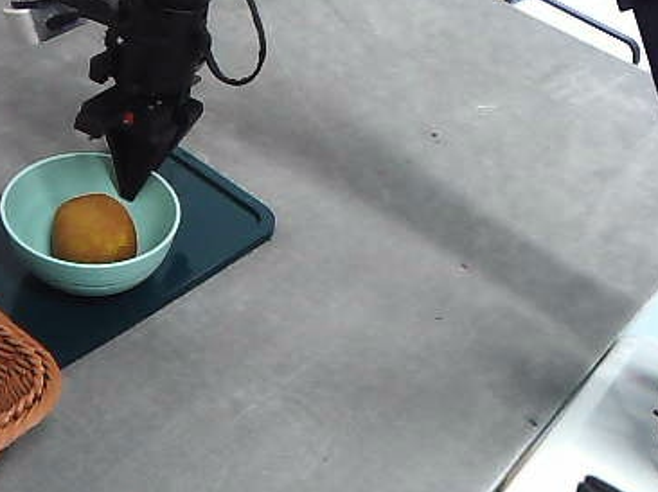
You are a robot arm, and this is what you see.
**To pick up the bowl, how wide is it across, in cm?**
12.3

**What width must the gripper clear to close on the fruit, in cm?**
5.7

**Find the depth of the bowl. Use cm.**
59.3

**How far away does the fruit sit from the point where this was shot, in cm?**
56.3

